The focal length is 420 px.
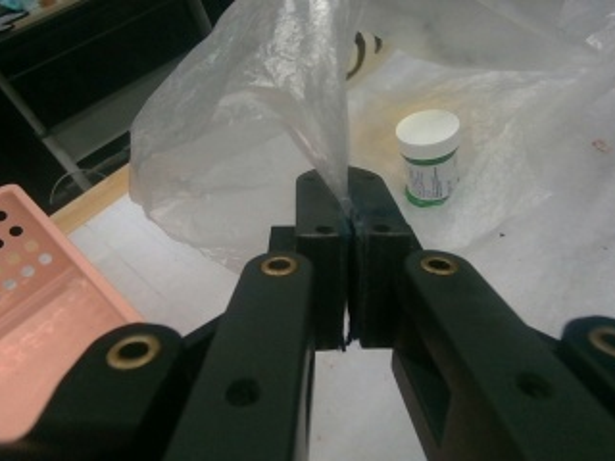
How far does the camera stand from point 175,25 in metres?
1.671

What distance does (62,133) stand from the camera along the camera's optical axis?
4.935 ft

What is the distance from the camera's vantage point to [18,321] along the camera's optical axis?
0.320 m

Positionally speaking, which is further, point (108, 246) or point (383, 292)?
point (108, 246)

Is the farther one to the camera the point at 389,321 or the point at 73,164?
the point at 73,164

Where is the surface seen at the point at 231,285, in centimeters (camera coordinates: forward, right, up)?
(28.9, -5.2, -3.8)

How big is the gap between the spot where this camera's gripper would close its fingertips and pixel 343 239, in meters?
0.019

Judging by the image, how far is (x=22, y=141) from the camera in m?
1.431

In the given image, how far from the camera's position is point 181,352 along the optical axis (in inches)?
2.41

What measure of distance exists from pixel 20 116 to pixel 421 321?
1.677 metres

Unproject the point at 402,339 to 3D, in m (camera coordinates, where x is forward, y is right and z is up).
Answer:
(0.084, 0.019, -0.022)

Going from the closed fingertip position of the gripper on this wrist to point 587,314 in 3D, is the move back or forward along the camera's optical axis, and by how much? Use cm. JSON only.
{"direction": "forward", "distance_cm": 9.9}

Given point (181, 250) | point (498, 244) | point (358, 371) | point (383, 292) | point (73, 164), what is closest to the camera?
point (383, 292)

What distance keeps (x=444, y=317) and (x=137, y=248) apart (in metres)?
0.328

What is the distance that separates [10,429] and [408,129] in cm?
30.7

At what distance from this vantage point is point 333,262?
8.9cm

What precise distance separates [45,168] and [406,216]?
1.606 meters

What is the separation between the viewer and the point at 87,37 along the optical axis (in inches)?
57.17

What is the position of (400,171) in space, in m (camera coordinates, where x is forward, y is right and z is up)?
(0.322, 0.072, 0.045)

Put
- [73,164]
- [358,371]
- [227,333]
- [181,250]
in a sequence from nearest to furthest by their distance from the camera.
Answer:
[227,333], [358,371], [181,250], [73,164]

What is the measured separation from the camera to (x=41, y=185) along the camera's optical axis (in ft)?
5.083

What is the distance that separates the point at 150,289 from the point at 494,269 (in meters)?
0.235

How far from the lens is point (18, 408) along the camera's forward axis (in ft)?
0.866

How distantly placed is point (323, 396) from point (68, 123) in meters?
1.631

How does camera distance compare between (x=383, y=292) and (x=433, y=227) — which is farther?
(x=433, y=227)

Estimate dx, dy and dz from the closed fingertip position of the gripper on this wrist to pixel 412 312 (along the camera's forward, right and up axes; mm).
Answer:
(-33, 13, -19)

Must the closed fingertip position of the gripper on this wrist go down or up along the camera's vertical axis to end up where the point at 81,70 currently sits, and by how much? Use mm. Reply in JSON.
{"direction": "up", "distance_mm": 567}
